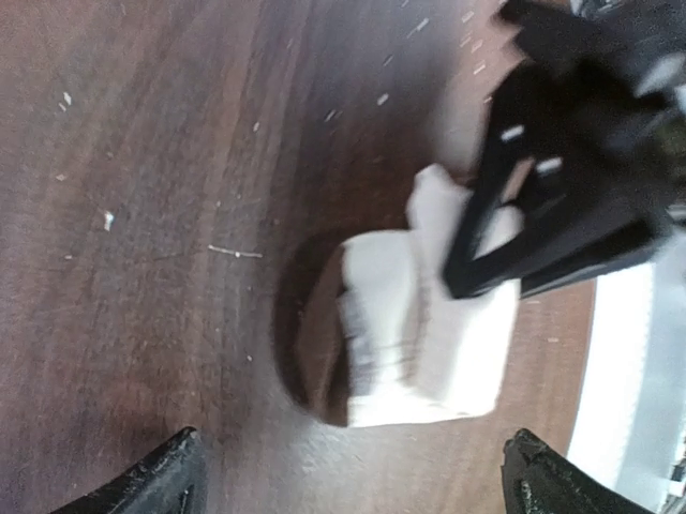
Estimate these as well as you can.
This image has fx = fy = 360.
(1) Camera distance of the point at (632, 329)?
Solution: 9.9 inches
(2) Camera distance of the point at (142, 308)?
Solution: 4.0 inches
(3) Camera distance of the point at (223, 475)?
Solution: 4.3 inches
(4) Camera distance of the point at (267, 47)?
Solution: 4.8 inches
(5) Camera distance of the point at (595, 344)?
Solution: 8.6 inches
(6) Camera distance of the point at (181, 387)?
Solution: 4.1 inches
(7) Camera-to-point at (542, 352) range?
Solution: 7.4 inches
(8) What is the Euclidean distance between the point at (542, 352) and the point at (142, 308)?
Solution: 7.9 inches
